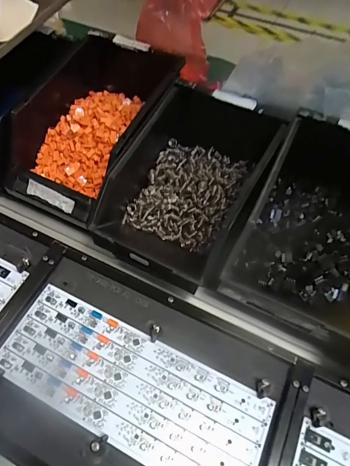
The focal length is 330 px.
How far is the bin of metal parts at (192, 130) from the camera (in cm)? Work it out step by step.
Endpoints: (227, 103), (136, 266)
Actual span ≈ 23.8 cm
Span in pixels = √((227 - 136)² + (266 - 103)²) = 187 px
Distance = focal length × actual span / span in pixels = 330 × 23.8 / 187 = 42.0 cm
